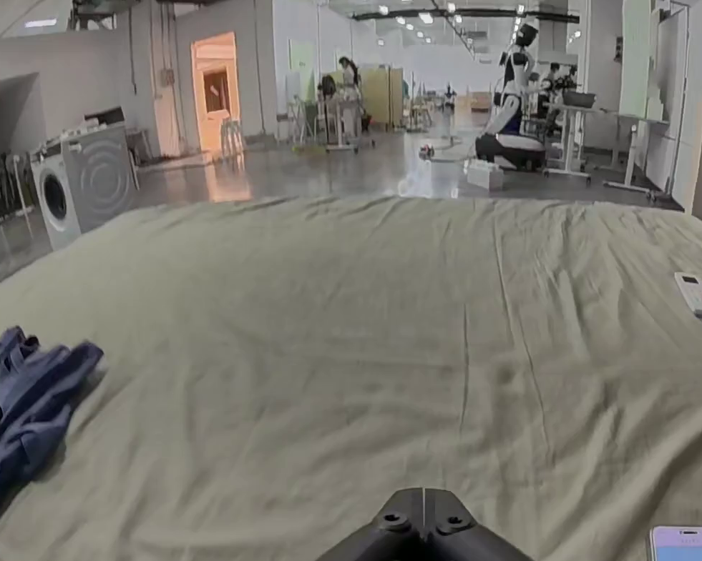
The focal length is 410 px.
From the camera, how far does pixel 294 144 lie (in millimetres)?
6456

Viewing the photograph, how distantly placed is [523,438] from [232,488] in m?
0.27

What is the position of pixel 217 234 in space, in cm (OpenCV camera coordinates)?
(-33.0, -11.5, 97.4)

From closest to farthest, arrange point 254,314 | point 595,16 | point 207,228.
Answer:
point 254,314 → point 207,228 → point 595,16

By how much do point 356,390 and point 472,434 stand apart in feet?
0.44

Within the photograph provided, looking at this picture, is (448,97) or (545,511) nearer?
(545,511)

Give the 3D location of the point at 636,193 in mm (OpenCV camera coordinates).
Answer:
(2546, -869, 3025)

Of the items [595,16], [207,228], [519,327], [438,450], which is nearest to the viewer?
[438,450]

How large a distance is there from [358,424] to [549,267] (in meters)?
0.46

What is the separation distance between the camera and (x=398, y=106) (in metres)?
6.75

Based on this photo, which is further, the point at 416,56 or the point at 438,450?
the point at 416,56

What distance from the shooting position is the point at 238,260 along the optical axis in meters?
0.80

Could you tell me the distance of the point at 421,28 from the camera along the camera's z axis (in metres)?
6.47

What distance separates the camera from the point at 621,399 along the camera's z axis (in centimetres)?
34.6

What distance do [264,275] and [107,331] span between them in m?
0.29

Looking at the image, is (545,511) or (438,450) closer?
(545,511)

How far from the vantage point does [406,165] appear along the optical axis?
14.315 ft

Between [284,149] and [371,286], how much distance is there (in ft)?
20.23

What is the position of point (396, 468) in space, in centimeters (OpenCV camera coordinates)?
(3.5, 16.0, 32.1)

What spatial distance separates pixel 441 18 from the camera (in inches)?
247.88

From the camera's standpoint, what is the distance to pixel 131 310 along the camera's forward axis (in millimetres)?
651

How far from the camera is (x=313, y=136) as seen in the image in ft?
21.95

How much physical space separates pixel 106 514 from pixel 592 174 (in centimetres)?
457.2
